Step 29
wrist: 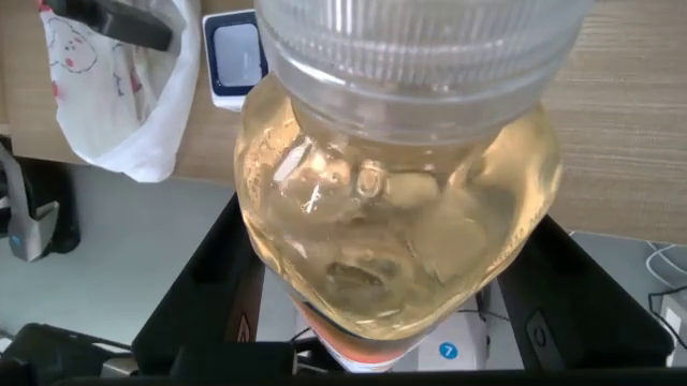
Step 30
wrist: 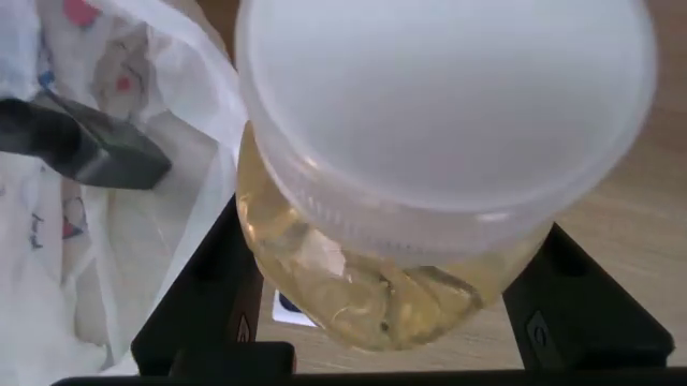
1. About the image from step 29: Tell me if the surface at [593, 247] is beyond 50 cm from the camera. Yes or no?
Yes
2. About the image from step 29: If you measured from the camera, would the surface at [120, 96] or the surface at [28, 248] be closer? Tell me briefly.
The surface at [120, 96] sits closer.
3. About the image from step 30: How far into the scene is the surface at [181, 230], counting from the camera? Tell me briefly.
It's 32.5 cm away.
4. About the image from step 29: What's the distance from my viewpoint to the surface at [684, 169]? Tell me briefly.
31.9 cm, roughly.
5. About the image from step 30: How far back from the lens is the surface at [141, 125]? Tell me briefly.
32.5 cm.
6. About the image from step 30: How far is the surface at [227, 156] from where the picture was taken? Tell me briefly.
That's 32.0 cm.
